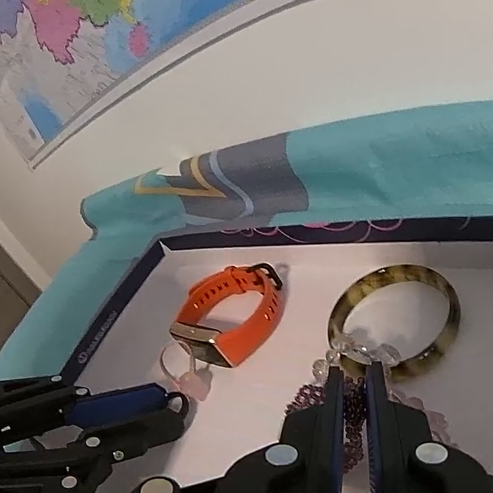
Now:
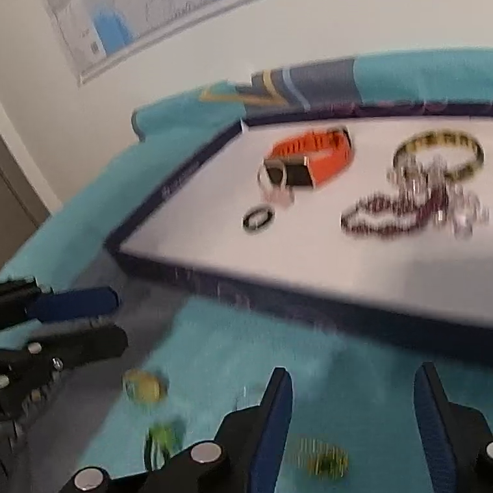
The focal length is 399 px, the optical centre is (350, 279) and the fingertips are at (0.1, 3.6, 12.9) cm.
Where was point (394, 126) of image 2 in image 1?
[333, 258]
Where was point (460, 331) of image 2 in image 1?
out of view
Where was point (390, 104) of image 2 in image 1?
[324, 222]
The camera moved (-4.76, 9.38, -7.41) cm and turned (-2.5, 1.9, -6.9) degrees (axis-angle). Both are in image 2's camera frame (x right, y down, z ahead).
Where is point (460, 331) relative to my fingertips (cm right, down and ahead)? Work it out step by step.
Match in image 1: out of view, so can't triangulate
Depth by eye ≈ 13.7 cm
Right of the camera = (x - centre x) · depth / focal length = (460 - 350) · 13.7 / 399 = 3.8 cm
Down from the camera = (y - centre y) · depth / focal length = (331 - 279) · 13.7 / 399 = 1.8 cm
From the fingertips = (right, down, depth) - fingertips = (3.8, 1.8, 13.7) - (0.1, 3.6, 12.9) = (3.7, -1.8, 0.8) cm
Between the fingers? maybe
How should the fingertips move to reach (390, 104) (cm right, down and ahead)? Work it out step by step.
Match in image 1: (324, 222)
Lens distortion: too large to triangulate
Depth by eye ≈ 28.2 cm
Right of the camera ≈ 3.0 cm
Down from the camera ≈ -13.3 cm
From the fingertips = (right, down, depth) - fingertips = (3.0, -13.3, 28.2) - (0.1, 3.6, 12.9) = (2.9, -16.9, 15.3) cm
Between the fingers? no
